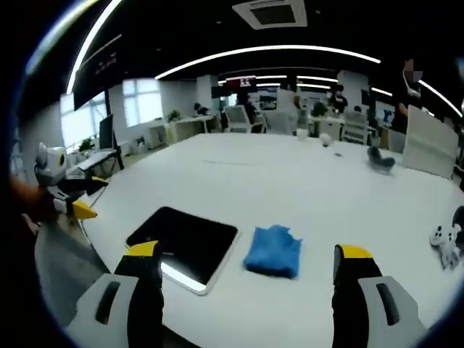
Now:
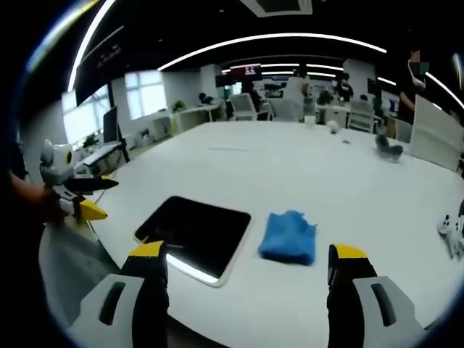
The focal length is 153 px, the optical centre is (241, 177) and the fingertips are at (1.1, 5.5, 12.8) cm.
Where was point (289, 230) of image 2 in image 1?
[273, 244]
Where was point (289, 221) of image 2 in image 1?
[275, 235]
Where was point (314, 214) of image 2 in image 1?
[300, 228]
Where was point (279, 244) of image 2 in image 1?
[264, 258]
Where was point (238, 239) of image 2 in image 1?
[224, 251]
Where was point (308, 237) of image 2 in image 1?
[293, 251]
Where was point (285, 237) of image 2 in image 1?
[270, 251]
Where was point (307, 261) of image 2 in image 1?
[291, 274]
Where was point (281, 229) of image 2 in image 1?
[266, 243]
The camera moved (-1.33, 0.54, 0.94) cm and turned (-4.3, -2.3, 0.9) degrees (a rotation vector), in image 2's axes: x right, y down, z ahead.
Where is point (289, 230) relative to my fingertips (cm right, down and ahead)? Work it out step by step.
In image 1: (273, 244)
Lens distortion: small
Without the rotation = (273, 244) rotated by (4.3, 2.3, -0.9) degrees = (279, 231)
Shift in x = 279 - 289 = -10 px
Pixels from centre = 279 - 241 = 38 px
Depth = (focal length · move right - pixels from centre · move ahead) / shift = (153 · (-1.33) - 38 · 0.94) / (-10) = (-203.49 - 35.72) / (-10) = -239.21 / (-10) = 23.9 cm
Right of the camera ≈ 8.0 cm
Down from the camera ≈ 9.0 cm
From the fingertips = (right, down, depth) - fingertips = (8.0, 9.0, 23.9) - (1.1, 5.5, 12.8) = (6.9, 3.5, 11.1) cm
Between the fingers? no
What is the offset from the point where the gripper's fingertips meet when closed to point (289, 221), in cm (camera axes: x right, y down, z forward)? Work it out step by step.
In image 1: (275, 235)
Lens distortion: small
Without the rotation = (275, 235) rotated by (4.3, 2.3, -0.9) degrees = (281, 222)
Shift in x = 281 - 289 = -8 px, too small to triangulate
Estimated depth ≈ 25.1 cm
Right of the camera ≈ 8.4 cm
Down from the camera ≈ 7.8 cm
From the fingertips = (right, down, depth) - fingertips = (8.4, 7.8, 25.1) - (1.1, 5.5, 12.8) = (7.3, 2.3, 12.3) cm
Between the fingers? no
